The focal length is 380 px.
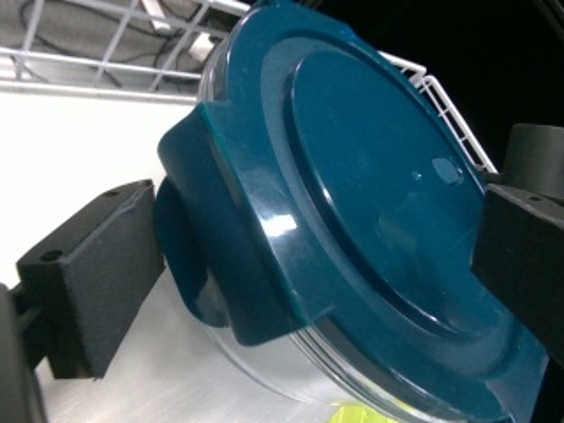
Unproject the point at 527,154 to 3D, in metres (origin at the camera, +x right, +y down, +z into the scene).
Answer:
(0.079, -0.018, 0.120)

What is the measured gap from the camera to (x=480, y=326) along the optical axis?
0.116 meters

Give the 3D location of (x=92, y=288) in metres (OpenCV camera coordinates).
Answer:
(-0.034, 0.014, 0.070)

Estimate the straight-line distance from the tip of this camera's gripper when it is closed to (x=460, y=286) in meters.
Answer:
0.045

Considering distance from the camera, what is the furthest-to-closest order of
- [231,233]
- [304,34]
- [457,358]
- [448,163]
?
[448,163] → [304,34] → [457,358] → [231,233]

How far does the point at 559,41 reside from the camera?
3.475 ft

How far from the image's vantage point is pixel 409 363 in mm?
82

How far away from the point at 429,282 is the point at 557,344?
3.8 cm

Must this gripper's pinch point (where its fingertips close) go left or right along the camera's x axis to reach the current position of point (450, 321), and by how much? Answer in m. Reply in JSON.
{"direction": "right", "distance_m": 0.033}

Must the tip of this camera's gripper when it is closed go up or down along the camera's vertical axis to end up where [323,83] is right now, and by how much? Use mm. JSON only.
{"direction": "up", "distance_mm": 49}

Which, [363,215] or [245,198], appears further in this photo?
[363,215]

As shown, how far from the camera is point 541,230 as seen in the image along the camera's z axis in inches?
3.02

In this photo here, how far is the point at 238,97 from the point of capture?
0.082 meters

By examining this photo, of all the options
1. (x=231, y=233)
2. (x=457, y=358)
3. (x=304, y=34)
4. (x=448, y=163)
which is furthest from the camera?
(x=448, y=163)

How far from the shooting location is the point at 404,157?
141 millimetres

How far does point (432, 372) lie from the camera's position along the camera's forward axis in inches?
3.44

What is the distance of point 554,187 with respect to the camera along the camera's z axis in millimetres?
117

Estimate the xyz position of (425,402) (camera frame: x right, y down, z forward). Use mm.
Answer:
(31, 42, 82)

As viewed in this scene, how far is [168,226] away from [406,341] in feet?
0.203

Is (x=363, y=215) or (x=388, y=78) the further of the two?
(x=388, y=78)

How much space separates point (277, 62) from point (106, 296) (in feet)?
0.241

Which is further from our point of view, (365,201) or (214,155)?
(365,201)

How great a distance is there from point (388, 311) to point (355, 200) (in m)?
0.030

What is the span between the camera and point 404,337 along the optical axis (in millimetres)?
90

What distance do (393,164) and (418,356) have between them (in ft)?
0.221

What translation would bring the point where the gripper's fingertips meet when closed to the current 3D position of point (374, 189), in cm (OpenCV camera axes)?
(1.5, -1.3, 0.2)

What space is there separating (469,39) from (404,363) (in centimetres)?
138.5
